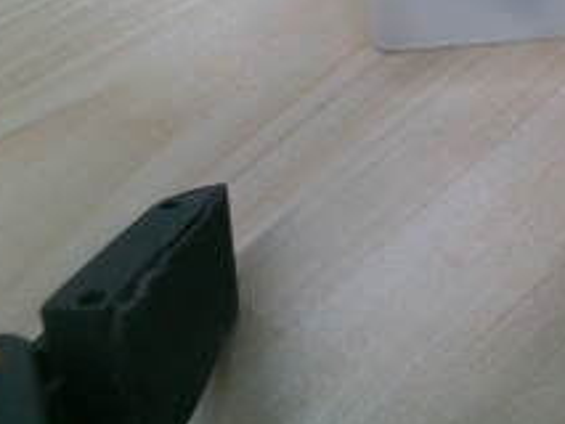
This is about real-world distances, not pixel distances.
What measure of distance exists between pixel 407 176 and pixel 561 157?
3.2 cm

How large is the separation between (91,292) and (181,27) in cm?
9.0

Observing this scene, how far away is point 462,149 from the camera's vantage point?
11.4cm

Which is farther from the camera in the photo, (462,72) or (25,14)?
(25,14)

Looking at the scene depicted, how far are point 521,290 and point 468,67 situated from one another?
5.2cm

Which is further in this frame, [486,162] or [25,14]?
[25,14]

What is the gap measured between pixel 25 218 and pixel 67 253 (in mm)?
12

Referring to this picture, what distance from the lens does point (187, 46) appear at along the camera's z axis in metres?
0.138

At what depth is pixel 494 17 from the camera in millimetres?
117

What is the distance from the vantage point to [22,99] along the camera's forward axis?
0.453 feet

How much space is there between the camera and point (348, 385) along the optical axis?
99mm

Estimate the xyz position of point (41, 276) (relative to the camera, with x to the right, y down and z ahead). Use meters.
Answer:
(-0.044, 0.012, 0.118)

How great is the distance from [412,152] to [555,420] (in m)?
0.057

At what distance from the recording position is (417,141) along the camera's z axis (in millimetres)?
117

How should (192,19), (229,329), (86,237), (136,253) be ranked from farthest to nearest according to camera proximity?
(192,19) → (86,237) → (229,329) → (136,253)

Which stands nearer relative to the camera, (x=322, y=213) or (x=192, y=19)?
(x=322, y=213)

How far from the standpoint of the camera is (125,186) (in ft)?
0.405

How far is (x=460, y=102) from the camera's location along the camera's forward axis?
11.9 centimetres

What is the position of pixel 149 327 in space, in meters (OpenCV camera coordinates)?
(-0.014, 0.013, 0.069)

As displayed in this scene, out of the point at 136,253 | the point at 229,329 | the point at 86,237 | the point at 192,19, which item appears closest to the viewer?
the point at 136,253

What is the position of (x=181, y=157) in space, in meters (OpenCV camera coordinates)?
(-0.020, -0.011, 0.124)

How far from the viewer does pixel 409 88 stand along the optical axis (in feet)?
0.403

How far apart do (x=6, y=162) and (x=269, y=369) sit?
71 mm
